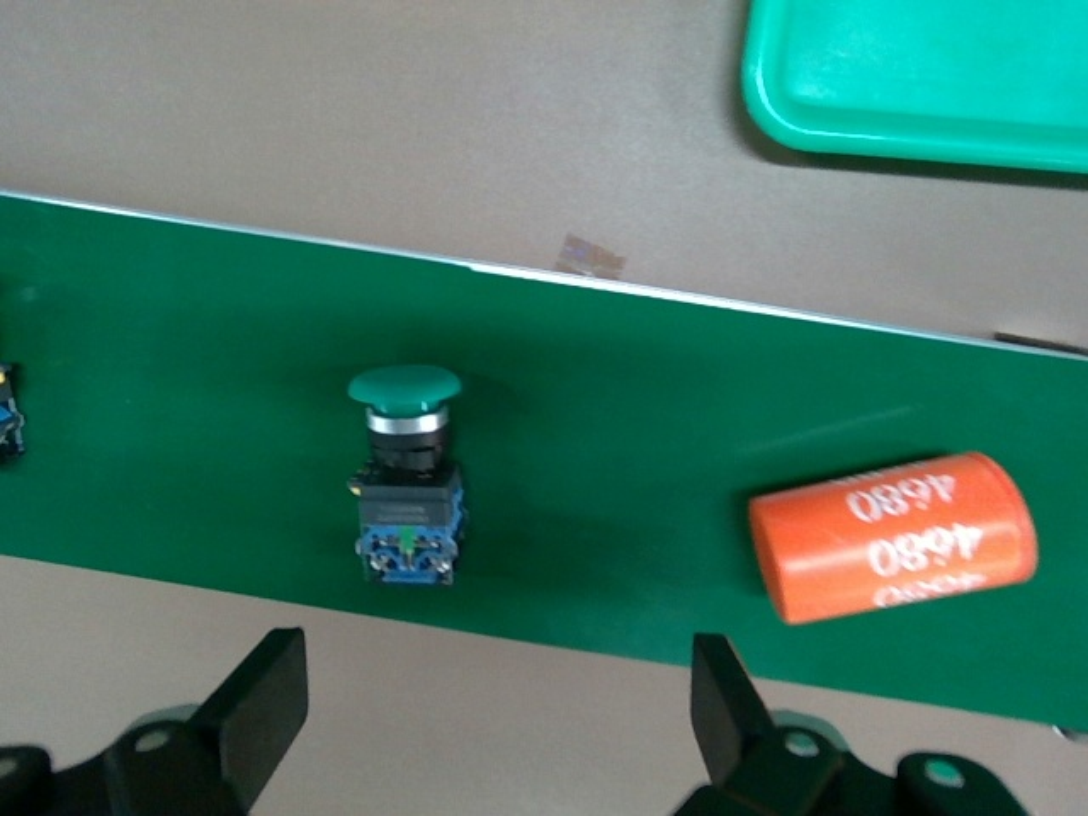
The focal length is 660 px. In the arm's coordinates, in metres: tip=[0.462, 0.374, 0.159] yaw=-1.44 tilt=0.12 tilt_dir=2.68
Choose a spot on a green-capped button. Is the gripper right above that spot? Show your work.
Green-capped button: at (402, 391)
Going straight down, the gripper lands at: (534, 511)
Offset right in the picture ≈ -0.045 m
Offset up in the picture ≈ 0.051 m
Picture right, in the arm's axes = (cos(yaw), sin(yaw)) = (cos(-1.44), sin(-1.44)) = (0.130, -0.991)
Picture up, in the arm's axes = (-sin(yaw), cos(yaw)) = (0.991, 0.130)
Move = offset right · picture right + offset up · picture up = -0.045 · (0.130, -0.991) + 0.051 · (0.991, 0.130) = (0.045, 0.051) m
Target = tip + move = (0.462, 0.374) + (0.045, 0.051) = (0.507, 0.425) m
Distance to move = √(0.045² + 0.051²) = 0.068 m
Lined up (within 0.02 m)? 0.068 ≥ 0.02, so no
